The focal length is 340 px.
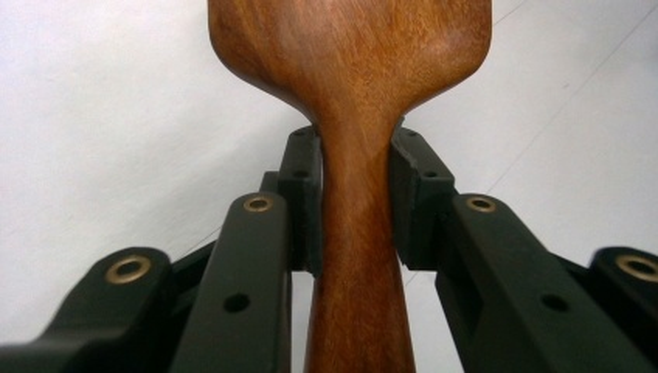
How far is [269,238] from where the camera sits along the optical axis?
0.07m

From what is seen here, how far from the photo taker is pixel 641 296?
5.6cm

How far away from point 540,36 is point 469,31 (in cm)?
26.8

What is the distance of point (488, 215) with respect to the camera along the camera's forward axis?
0.07m

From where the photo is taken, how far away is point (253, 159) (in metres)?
0.21

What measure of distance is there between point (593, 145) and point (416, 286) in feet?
0.61

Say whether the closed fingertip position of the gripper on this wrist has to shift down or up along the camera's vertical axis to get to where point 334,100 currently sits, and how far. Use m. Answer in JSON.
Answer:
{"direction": "up", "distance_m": 0.021}

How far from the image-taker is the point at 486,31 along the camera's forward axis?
0.345 feet

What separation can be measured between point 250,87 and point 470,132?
0.527ft

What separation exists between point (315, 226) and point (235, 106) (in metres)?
0.17

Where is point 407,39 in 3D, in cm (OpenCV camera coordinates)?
(2.3, -4.4, 10.0)

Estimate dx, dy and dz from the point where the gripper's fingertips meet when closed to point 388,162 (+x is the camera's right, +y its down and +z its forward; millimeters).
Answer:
(13, -2, -10)

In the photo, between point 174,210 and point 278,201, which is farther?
point 174,210

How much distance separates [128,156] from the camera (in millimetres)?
200

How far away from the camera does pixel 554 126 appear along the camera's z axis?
0.26 m

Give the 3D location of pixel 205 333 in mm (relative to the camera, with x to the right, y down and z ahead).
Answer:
(-17, 20, 46)

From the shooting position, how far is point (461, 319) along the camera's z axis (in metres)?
0.07

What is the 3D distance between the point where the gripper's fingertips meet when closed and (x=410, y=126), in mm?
145

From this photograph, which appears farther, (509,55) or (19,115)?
(509,55)

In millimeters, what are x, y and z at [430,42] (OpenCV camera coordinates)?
(31, -44, 102)

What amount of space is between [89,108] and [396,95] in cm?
20.6

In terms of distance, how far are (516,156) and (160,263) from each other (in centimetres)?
24.4

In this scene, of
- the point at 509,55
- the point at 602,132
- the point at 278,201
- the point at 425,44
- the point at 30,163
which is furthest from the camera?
the point at 509,55

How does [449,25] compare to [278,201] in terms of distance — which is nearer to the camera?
[278,201]

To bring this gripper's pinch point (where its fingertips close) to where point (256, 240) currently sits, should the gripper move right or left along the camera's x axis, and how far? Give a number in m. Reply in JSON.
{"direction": "left", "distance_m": 0.019}

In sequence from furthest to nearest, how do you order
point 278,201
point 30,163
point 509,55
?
point 509,55
point 30,163
point 278,201

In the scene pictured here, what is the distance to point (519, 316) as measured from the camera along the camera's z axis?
0.05m
